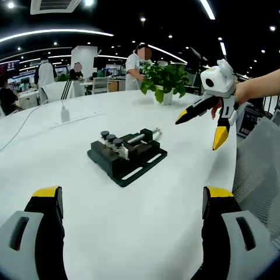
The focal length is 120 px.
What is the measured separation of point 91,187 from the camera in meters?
0.197

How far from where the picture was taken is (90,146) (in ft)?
1.018

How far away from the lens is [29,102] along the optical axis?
5.432 ft

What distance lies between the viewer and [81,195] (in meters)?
0.178

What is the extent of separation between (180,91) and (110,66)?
5873 millimetres

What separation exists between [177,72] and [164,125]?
46.8cm

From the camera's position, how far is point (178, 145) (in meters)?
0.354

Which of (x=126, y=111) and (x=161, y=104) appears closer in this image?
(x=126, y=111)

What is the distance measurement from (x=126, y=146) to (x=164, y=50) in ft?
20.615

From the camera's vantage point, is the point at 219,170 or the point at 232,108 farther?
the point at 219,170

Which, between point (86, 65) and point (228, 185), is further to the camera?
point (86, 65)

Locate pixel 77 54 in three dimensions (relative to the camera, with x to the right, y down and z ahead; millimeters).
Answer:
(-2693, -3807, 3948)

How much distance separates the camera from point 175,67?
0.697 meters

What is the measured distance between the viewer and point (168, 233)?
13.5 cm

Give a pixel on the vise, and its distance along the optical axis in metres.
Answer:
[126,157], 0.233 metres

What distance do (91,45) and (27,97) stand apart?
4.413 meters

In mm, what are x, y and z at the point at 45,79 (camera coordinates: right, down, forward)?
(-1761, -1146, 1599)

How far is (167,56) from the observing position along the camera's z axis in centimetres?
503.4
